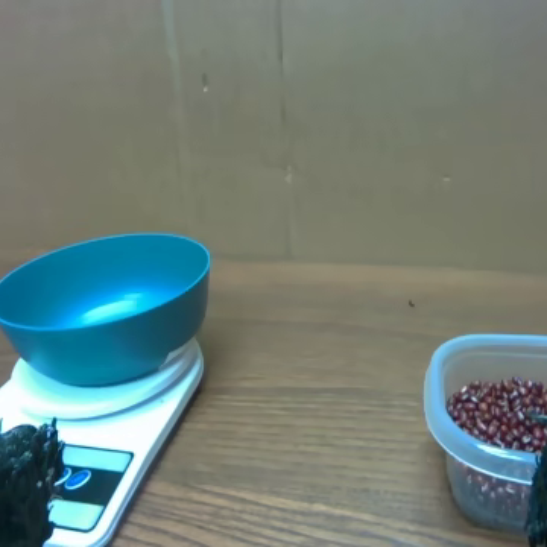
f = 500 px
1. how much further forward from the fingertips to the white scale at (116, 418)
about 20.2 cm
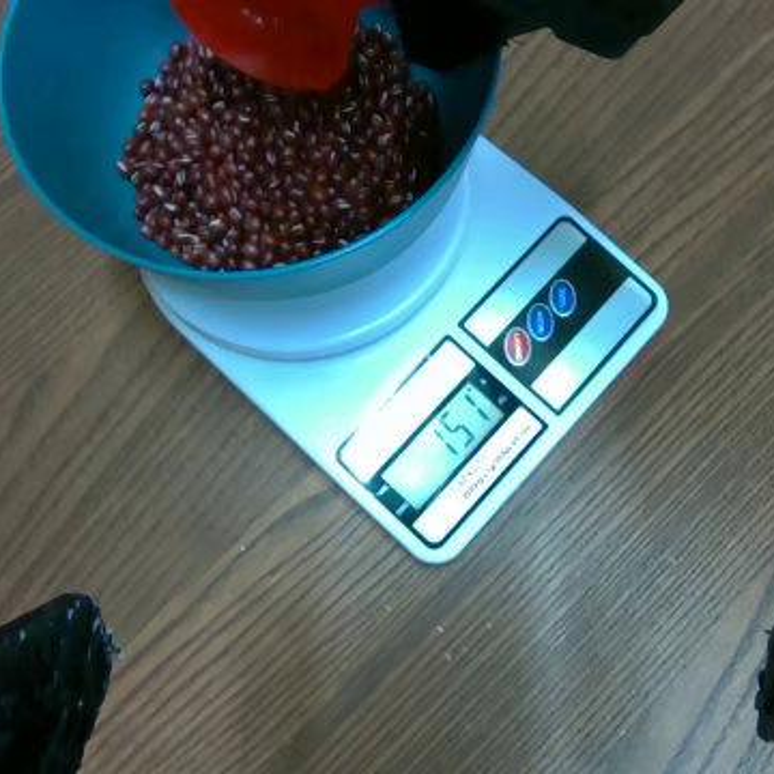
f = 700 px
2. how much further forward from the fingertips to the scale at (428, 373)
about 18.5 cm
